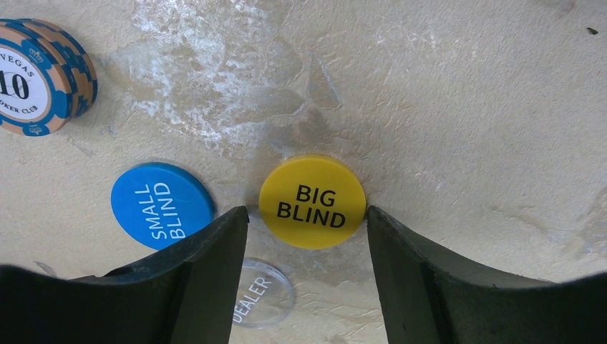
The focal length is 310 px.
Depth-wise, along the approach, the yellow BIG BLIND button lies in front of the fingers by 0.8 centimeters.
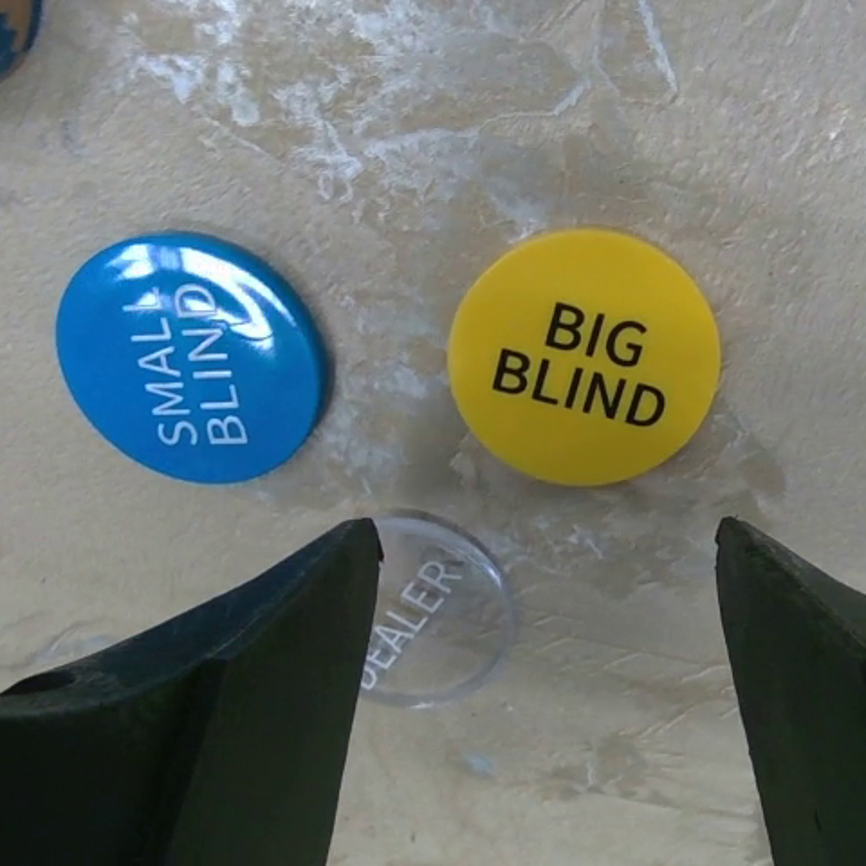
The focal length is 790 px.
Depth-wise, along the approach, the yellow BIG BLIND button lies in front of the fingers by 2.8 centimeters.
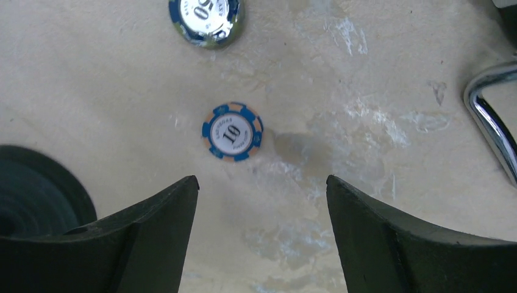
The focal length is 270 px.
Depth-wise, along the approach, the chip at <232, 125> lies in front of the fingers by 4.9 centimeters.
